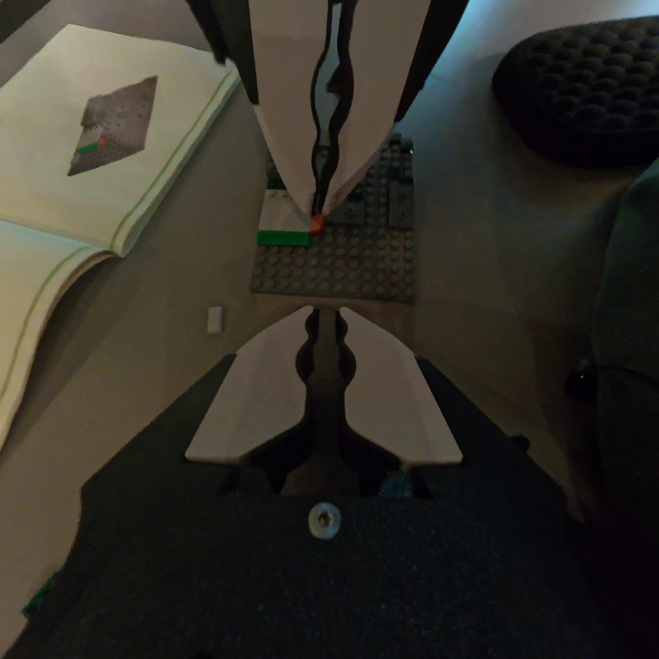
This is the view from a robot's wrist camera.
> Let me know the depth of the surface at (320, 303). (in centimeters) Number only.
16.4
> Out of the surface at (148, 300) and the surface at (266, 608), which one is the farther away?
surface at (148, 300)
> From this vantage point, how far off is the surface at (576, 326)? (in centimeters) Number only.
15.7
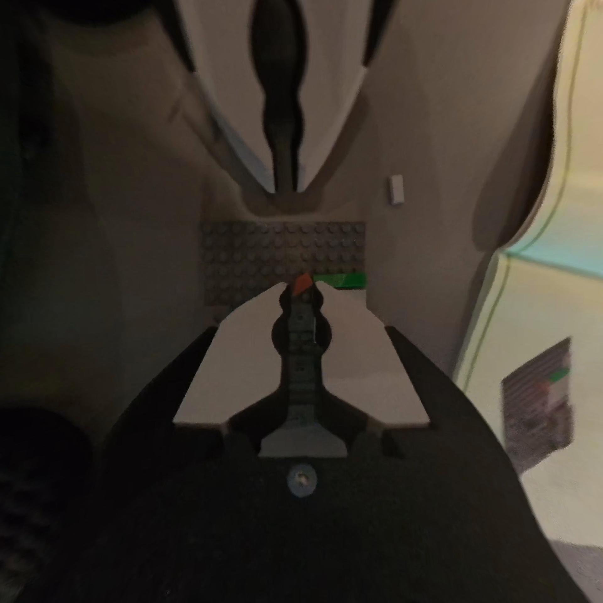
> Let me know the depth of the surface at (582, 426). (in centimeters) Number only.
18.3
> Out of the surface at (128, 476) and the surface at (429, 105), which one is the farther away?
surface at (429, 105)
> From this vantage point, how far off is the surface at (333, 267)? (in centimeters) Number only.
15.2
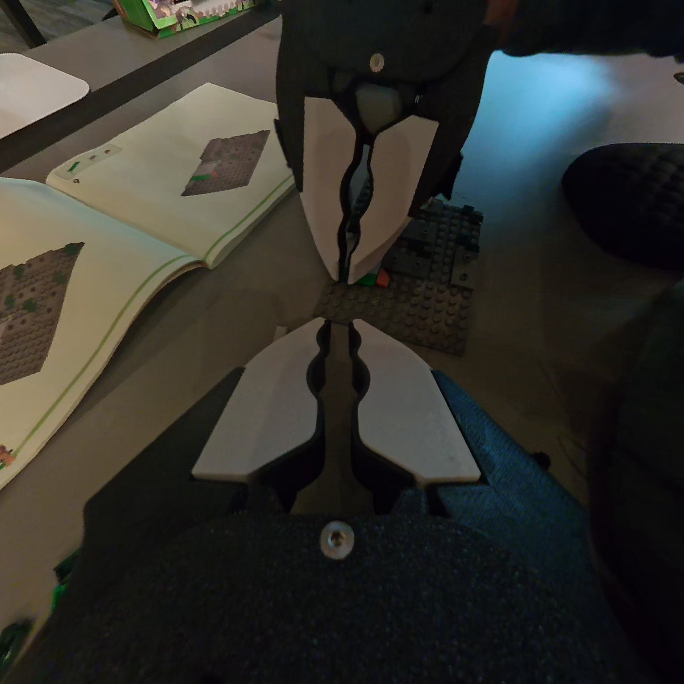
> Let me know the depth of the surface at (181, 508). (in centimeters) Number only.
5.7
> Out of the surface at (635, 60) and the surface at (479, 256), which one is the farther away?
surface at (635, 60)
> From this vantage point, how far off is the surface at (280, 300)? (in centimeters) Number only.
19.4
